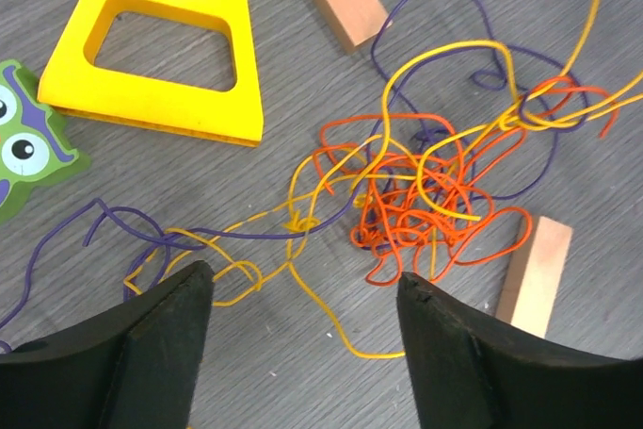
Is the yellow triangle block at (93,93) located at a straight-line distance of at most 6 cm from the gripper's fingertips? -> No
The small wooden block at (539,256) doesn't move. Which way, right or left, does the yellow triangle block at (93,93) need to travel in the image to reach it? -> right
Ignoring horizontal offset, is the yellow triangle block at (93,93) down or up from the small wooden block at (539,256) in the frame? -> up
